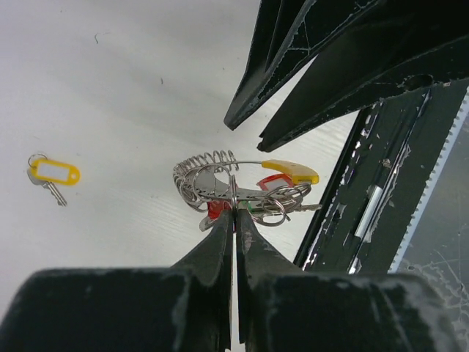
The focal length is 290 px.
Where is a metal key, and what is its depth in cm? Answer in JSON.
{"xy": [46, 185], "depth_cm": 30.6}
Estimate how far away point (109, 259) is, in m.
0.326
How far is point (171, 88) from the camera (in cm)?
31.4
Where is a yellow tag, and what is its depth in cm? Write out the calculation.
Position in the image: (45, 169)
Endpoints: (53, 181), (57, 161)
Size in the image = sqrt((57 - 53)^2 + (181 - 161)^2) = 20 px
Physical size ≈ 2.2 cm
Distance = focal length * physical size / size in the image = 290 * 2.2 / 20 = 31.9 cm
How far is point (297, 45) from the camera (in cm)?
10.3
